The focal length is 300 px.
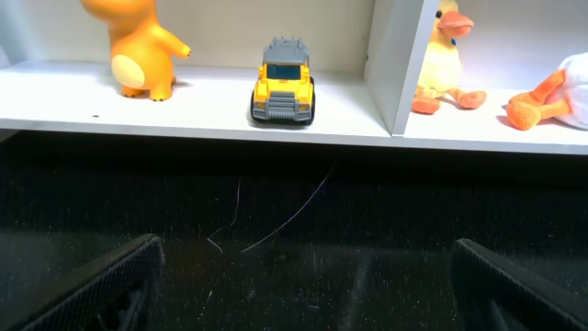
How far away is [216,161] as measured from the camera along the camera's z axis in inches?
16.22

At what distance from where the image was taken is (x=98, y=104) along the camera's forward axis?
0.332 metres

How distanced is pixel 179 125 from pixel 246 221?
12.1cm

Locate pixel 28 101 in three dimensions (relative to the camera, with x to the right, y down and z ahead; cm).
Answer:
(-29.5, -7.4, 33.5)

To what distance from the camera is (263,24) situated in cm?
41.7

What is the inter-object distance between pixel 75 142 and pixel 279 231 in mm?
354

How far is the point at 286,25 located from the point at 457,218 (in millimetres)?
331

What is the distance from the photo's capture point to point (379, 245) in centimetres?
29.7

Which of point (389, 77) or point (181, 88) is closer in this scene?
point (389, 77)

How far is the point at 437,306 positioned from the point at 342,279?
0.080m

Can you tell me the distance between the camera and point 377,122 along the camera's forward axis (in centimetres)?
31.4

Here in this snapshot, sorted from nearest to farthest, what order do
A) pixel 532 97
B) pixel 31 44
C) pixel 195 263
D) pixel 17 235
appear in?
pixel 195 263 < pixel 17 235 < pixel 532 97 < pixel 31 44

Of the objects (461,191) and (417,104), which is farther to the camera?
(461,191)

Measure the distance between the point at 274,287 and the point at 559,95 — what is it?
0.348 m

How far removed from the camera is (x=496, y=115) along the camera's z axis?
33.8 cm

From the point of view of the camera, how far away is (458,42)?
0.388 metres

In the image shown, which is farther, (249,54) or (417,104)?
(249,54)

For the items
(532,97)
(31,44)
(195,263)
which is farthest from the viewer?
(31,44)

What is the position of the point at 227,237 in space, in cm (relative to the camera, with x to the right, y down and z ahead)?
(-6.0, 7.2, 30.0)

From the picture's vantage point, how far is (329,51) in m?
0.435

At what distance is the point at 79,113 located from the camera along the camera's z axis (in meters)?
0.314

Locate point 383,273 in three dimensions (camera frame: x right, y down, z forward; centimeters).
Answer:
(8.7, 9.7, 27.0)

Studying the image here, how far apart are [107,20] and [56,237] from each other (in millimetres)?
219
